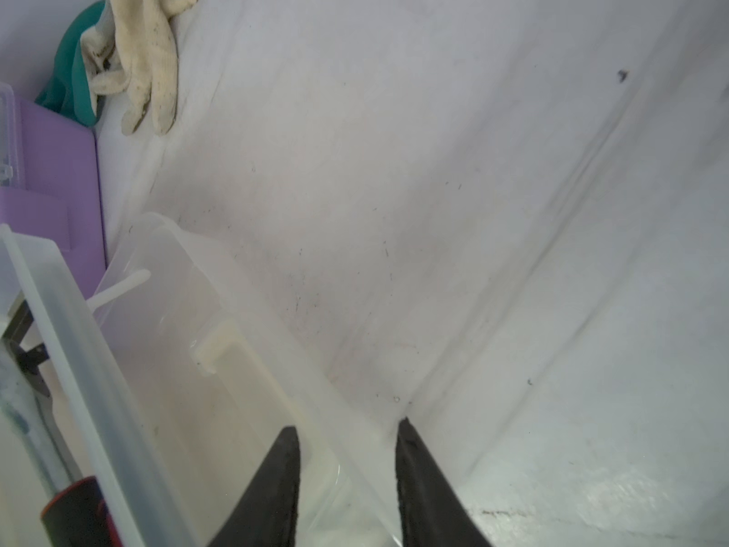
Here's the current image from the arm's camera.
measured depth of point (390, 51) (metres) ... 0.203
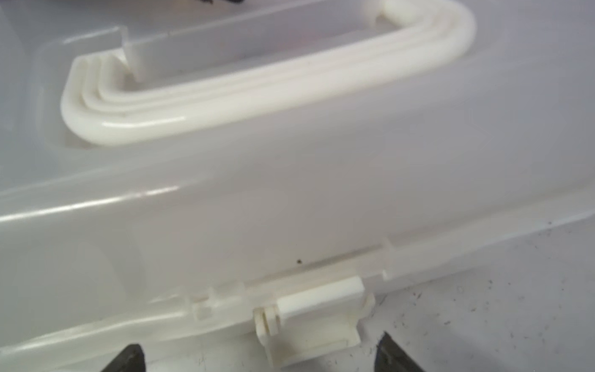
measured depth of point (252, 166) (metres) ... 0.075
